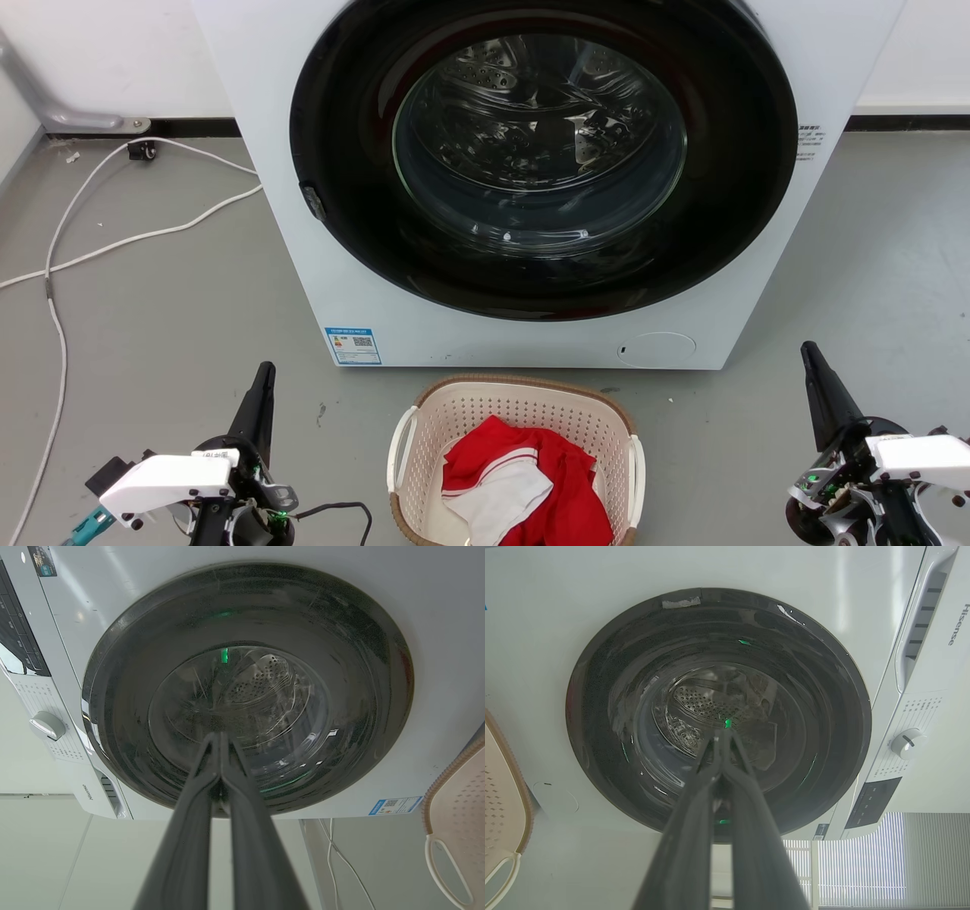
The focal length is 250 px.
> Not the pixel distance, the real one: how far is the point at (x=375, y=731) from the basket at (x=476, y=789) in meters? Return JSON.
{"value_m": 0.21}
> Not the pixel distance, the real one: how far is the point at (x=254, y=707) from the point at (x=77, y=874) in meters? Return JSON.
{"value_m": 1.08}
> Not the pixel distance, the real one: how far is the point at (x=53, y=882) from the point at (x=327, y=673) in meters? Return JSON.
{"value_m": 1.28}
> Not the pixel distance, the real one: how far is the point at (x=381, y=703) from the point at (x=79, y=874) in meters? Return JSON.
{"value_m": 1.23}
> Could you estimate how far the basket at (x=476, y=789) is from the camera in meters? Return JSON.
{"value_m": 0.43}
> Tell me how far into the scene the point at (x=53, y=882) sits, measured from the camera. [meters] Return JSON.
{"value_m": 0.93}
> Camera-wise, the point at (x=79, y=874) or the point at (x=327, y=673), which is closer? Return JSON.
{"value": "point at (x=327, y=673)"}
> Please tell me the depth of the point at (x=254, y=707) as seen from the camera. [meters] Return JSON.
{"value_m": 0.45}
